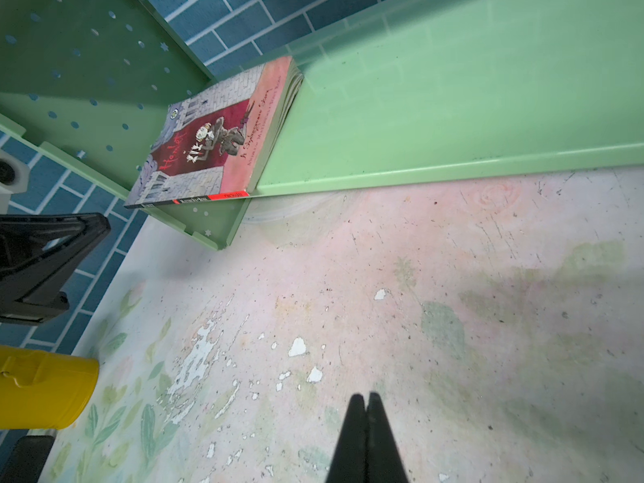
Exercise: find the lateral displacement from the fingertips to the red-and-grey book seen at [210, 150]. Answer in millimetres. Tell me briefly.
Should be 137 mm to the left.
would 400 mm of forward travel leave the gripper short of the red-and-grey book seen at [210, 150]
no
